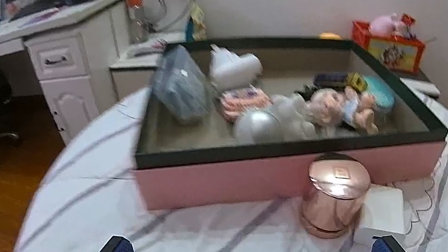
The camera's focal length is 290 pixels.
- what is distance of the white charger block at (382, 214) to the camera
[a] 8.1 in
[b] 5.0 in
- a
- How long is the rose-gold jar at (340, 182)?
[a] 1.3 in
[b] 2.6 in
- b
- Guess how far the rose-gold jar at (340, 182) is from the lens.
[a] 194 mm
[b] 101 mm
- a
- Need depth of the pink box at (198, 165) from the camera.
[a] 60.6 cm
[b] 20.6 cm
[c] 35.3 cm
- b
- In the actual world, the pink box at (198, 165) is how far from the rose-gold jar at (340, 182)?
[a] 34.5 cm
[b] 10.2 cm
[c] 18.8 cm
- b
